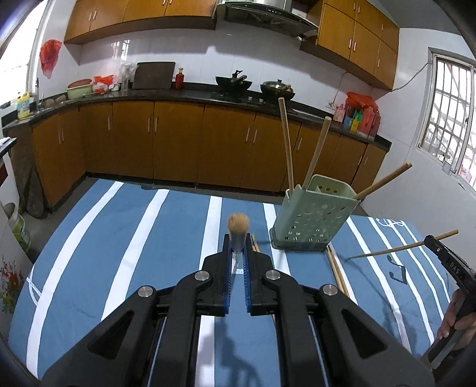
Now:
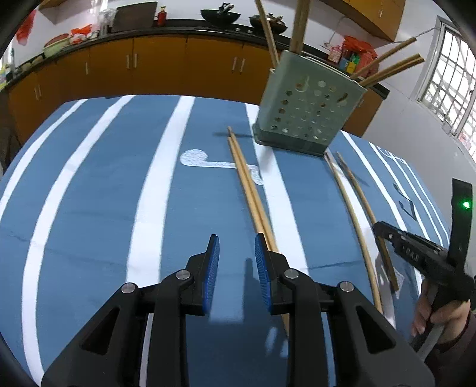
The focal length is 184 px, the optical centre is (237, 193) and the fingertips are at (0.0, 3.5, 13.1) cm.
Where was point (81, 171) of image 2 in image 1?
[138, 270]
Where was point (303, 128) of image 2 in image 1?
[309, 235]
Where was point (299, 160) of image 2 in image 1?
[305, 258]
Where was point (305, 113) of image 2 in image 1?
[311, 226]
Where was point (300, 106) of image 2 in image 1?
[307, 223]
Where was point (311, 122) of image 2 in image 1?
[315, 231]
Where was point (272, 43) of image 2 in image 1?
[291, 171]
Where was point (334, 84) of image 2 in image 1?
[333, 204]
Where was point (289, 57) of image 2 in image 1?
[300, 193]
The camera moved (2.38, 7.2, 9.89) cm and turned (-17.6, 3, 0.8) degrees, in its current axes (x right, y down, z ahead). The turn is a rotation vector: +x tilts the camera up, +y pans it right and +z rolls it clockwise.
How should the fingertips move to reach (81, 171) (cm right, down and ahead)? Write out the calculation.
In image 1: (138, 270)
Lens distortion: too large to triangulate
Depth ~ 16.4 cm
Right of the camera ~ -19.2 cm
Down from the camera ~ -2.6 cm
Offset = (right, down, depth) - fingertips = (-19.2, -2.6, 16.4) - (0.0, 3.5, 13.1) = (-19.2, -6.1, 3.3) cm
Is that point where the fingertips would close? no
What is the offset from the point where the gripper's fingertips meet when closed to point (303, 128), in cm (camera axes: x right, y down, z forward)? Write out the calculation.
In image 1: (309, 235)
Lens distortion: too large to triangulate
Depth ~ 24.9 cm
Right of the camera ~ 9.8 cm
Down from the camera ~ -9.7 cm
Offset = (right, down, depth) - fingertips = (9.8, -9.7, 24.9) - (0.0, 3.5, 13.1) = (9.8, -13.2, 11.8) cm
Is that point where the fingertips would close? no
